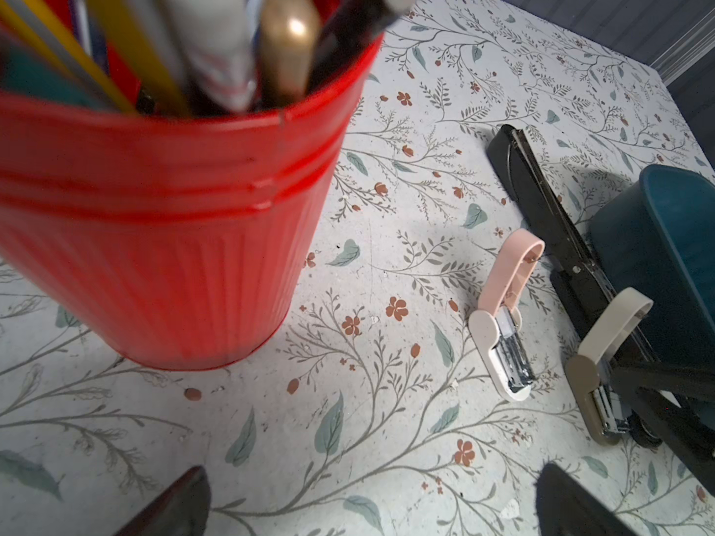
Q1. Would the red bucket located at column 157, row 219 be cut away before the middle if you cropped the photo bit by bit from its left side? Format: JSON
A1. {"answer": "yes"}

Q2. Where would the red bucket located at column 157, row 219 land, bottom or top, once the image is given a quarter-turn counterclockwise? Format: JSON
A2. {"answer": "bottom"}

